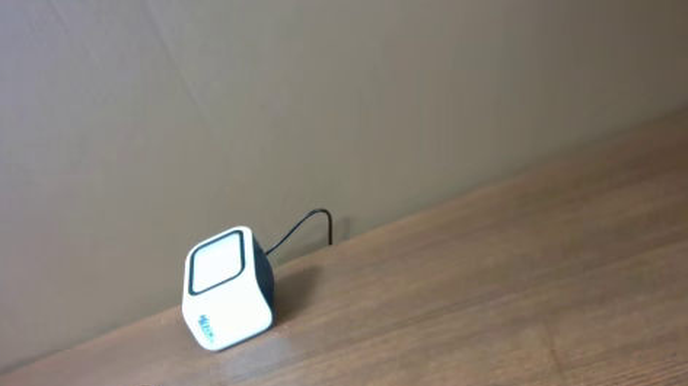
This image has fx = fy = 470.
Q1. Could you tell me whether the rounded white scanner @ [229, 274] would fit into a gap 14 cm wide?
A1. yep

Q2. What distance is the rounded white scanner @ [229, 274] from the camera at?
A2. around 52.0 cm

